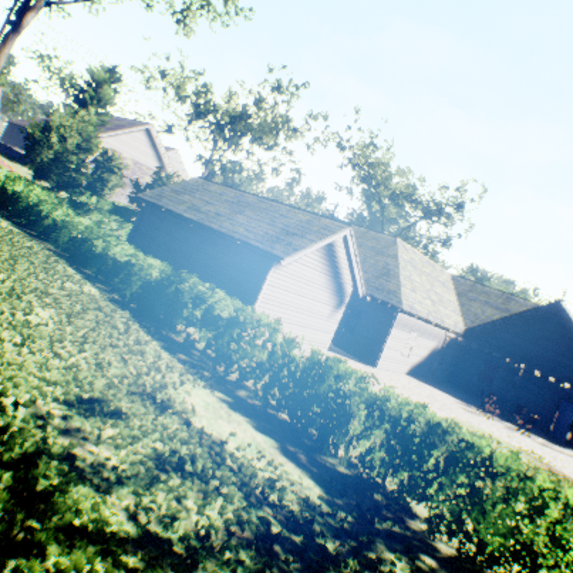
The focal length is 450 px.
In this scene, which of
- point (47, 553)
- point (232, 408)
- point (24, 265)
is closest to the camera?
point (47, 553)

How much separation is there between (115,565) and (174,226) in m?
18.2

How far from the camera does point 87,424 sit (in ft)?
20.5

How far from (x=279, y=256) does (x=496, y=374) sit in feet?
67.2

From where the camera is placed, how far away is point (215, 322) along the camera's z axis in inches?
506

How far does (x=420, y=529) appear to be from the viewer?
835 cm

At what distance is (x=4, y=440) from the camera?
4.74 meters

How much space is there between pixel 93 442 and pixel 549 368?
28.7m

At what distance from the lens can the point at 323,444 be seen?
392 inches

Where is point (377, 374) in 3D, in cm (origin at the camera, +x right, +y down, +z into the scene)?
(458, 426, 2263)

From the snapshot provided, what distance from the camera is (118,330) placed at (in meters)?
11.4

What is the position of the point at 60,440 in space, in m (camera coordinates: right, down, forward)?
(-2.48, 1.67, 5.57)

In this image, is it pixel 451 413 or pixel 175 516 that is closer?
pixel 175 516

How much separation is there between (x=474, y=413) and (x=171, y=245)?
17.1m

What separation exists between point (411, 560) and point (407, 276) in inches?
857

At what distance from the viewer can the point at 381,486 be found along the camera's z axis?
952 cm

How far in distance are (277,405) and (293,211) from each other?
10.8 metres

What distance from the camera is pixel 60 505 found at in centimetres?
430

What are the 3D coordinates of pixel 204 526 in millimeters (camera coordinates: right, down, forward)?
(-831, 2500, 5210)

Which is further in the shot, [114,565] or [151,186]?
[151,186]

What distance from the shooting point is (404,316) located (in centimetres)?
2453

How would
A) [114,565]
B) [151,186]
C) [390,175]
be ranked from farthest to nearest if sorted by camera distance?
[390,175] > [151,186] > [114,565]

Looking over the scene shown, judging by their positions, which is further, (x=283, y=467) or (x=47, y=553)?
(x=283, y=467)
